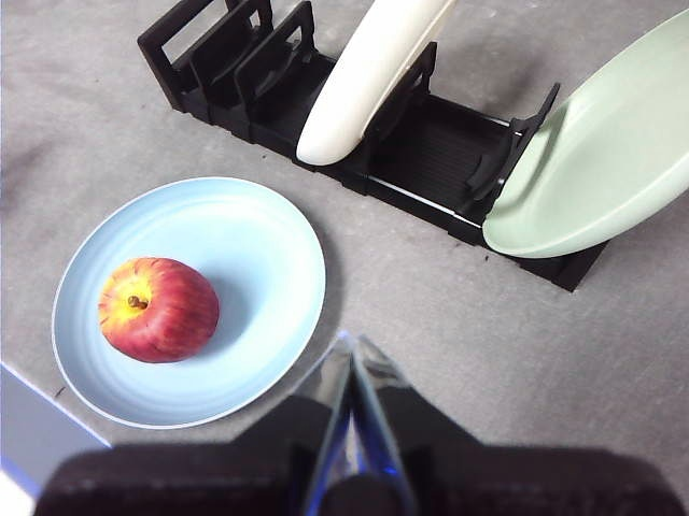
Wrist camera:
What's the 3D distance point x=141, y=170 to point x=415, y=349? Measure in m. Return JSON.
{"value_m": 0.292}
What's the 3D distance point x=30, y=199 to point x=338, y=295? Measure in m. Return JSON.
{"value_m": 0.294}
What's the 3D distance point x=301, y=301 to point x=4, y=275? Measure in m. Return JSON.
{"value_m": 0.250}
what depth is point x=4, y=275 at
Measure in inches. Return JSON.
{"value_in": 15.7}
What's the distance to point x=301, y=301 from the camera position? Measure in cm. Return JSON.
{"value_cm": 36.2}
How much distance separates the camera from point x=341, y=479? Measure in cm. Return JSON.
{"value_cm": 7.4}
